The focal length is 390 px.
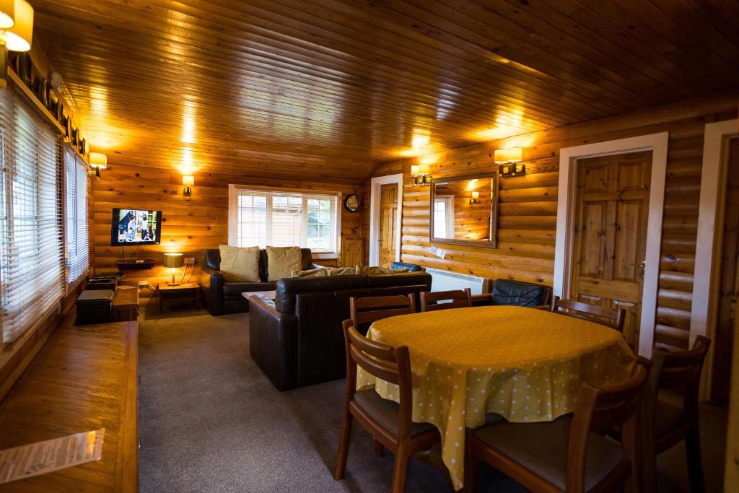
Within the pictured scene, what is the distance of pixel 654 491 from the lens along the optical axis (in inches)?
65.4

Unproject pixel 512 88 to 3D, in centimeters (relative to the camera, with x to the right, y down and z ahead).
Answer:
(112, -124, 306)

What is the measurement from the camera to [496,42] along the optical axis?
2287 millimetres

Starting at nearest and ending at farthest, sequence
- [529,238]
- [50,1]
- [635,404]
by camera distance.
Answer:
1. [635,404]
2. [50,1]
3. [529,238]

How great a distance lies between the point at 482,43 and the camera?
2.30 m

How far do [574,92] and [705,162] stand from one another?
114 centimetres

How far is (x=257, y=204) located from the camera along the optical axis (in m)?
6.97

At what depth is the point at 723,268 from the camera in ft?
10.0

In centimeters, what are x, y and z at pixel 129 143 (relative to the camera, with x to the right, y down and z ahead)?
(-315, -135, 511)

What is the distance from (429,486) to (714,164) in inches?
124

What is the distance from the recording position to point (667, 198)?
3.27 metres

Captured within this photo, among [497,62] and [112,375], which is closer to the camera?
[112,375]

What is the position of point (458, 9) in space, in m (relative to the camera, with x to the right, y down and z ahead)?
(0.45, -1.19, 1.95)

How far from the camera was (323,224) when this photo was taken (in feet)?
25.1

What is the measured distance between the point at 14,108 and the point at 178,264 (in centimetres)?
429

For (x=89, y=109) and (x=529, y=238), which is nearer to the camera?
(x=89, y=109)

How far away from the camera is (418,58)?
8.37 ft

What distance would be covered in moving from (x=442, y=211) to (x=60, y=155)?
430 centimetres

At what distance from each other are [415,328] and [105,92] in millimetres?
3193

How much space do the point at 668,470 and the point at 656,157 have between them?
2438mm

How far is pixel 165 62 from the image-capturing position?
264cm

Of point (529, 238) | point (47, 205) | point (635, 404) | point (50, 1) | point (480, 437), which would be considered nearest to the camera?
point (635, 404)
